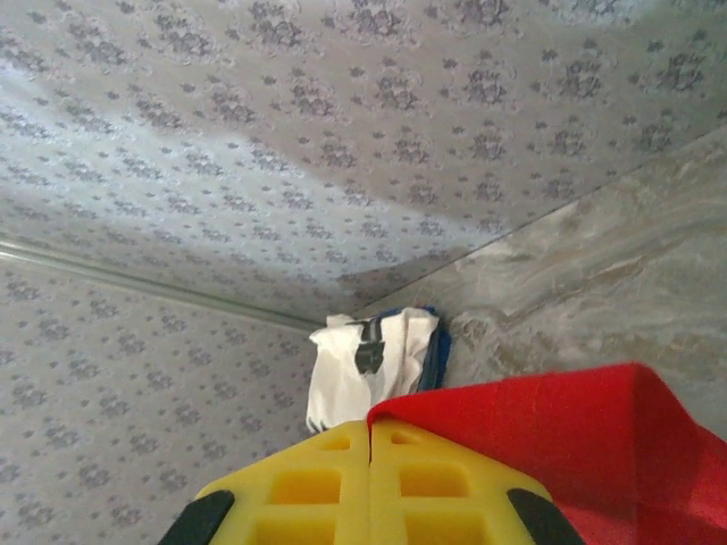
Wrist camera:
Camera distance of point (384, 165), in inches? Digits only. 21.3
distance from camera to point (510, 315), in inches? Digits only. 24.4
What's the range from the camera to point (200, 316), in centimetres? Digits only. 93.5
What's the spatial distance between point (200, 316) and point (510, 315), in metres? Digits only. 0.636
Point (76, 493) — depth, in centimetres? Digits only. 72.7
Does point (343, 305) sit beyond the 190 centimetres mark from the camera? No.
